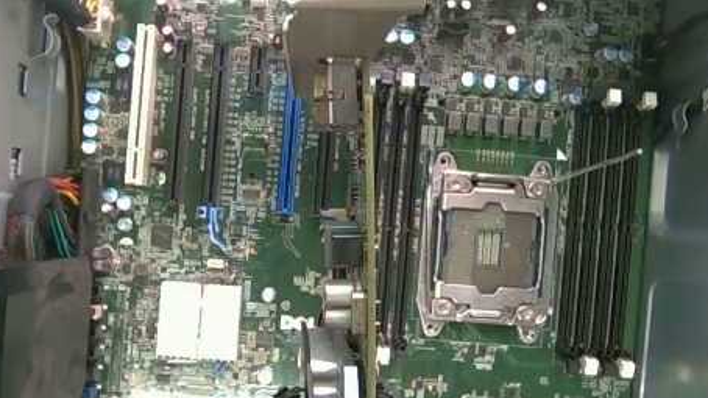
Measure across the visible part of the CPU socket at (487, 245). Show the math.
Actual span ≈ 8.4 cm
Edges: (483, 323), (491, 174)
Span in pixels = √((491 - 483)² + (323 - 174)²) = 149 px
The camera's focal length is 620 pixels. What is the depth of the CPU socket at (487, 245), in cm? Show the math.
Depth = focal length · actual span / span in pixels = 620 · 8.4 / 149 = 35.0 cm
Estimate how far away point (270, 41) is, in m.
0.342
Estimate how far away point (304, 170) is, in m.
0.343
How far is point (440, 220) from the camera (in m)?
0.343
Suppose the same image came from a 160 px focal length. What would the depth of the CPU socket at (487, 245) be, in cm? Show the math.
Depth = focal length · actual span / span in pixels = 160 · 8.4 / 149 = 9.0 cm
